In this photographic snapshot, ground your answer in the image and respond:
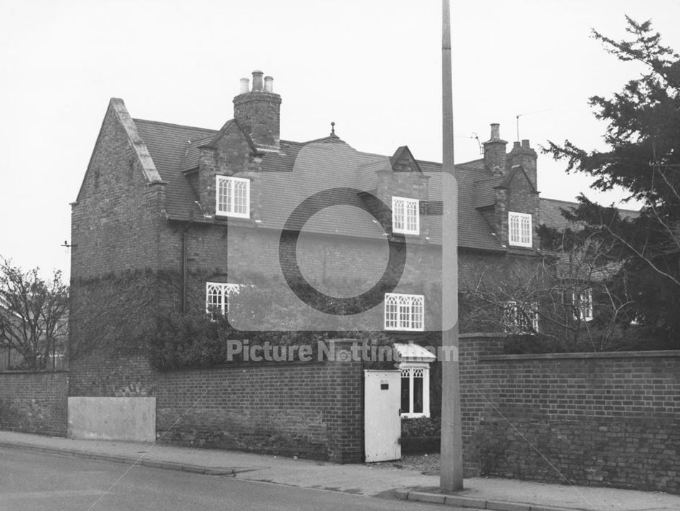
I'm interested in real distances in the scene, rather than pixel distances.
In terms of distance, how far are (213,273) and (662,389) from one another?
1736 cm

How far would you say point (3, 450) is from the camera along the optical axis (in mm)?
24680

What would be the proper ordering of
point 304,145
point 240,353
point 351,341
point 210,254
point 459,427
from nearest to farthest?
1. point 459,427
2. point 351,341
3. point 240,353
4. point 210,254
5. point 304,145

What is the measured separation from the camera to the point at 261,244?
2955 centimetres

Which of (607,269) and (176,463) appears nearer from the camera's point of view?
(176,463)

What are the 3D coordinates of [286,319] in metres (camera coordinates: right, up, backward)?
(-1.44, -1.70, -25.08)

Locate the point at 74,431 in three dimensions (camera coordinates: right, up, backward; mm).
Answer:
(-8430, -5593, -29710)

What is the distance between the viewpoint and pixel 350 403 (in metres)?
19.2

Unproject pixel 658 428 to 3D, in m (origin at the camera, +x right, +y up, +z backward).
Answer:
(4.66, -2.53, -13.62)

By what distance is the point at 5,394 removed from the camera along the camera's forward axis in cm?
3334

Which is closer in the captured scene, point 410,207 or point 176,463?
point 176,463

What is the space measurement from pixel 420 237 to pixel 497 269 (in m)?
4.05

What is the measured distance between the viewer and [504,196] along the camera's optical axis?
36.8 meters

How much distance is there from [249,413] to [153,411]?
534 centimetres

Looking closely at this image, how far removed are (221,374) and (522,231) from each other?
17.7m

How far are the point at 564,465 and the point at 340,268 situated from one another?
16692 millimetres

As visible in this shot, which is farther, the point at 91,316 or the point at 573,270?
the point at 91,316

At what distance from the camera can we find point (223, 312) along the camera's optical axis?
2543cm

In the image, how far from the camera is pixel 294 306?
26.6 metres

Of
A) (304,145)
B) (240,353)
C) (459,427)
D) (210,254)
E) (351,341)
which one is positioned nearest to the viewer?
(459,427)

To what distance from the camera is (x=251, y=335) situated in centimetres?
2322

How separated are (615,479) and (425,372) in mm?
15004

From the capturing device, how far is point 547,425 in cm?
1526
